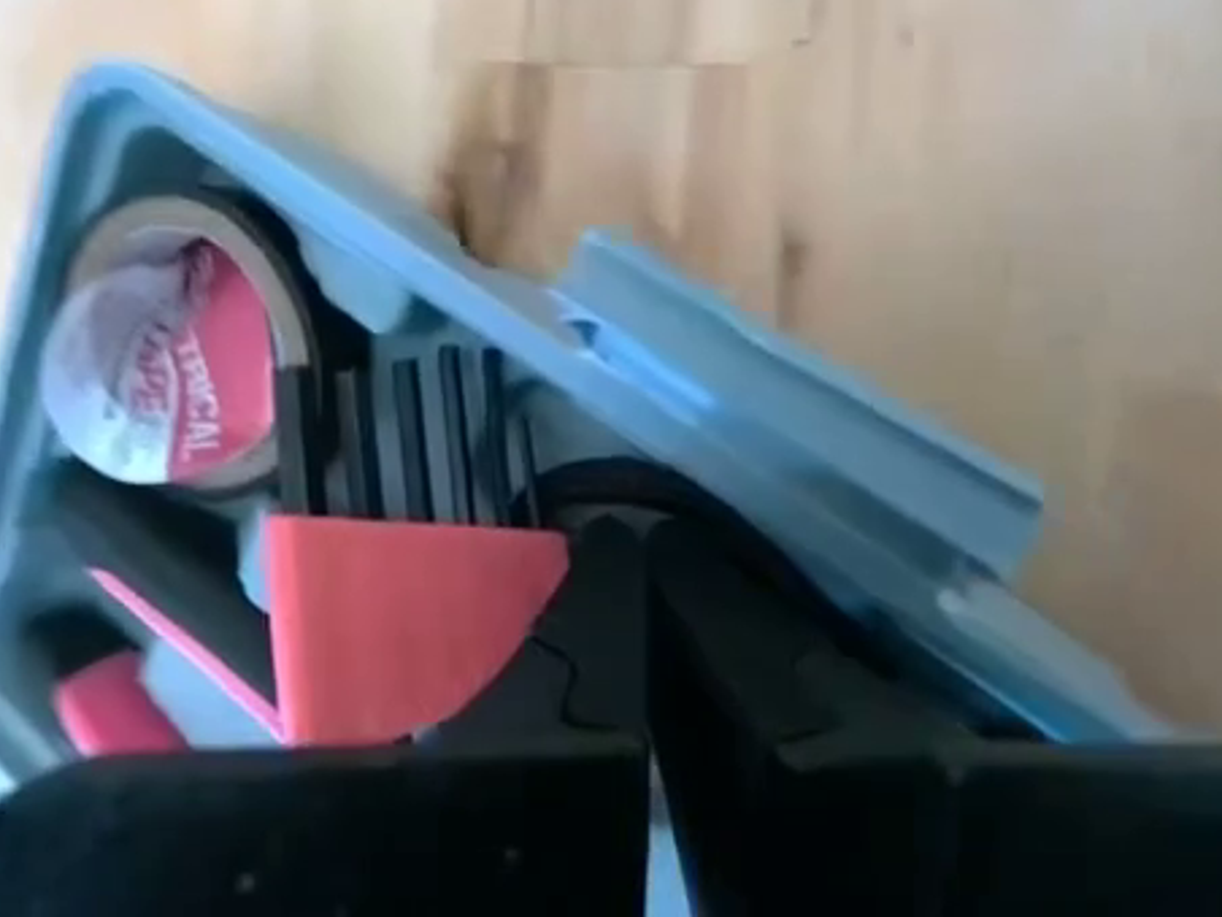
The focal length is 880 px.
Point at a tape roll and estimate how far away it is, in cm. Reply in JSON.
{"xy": [193, 298], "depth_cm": 11.7}
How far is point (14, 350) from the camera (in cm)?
12.7
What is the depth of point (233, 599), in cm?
12.5
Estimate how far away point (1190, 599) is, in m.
0.086
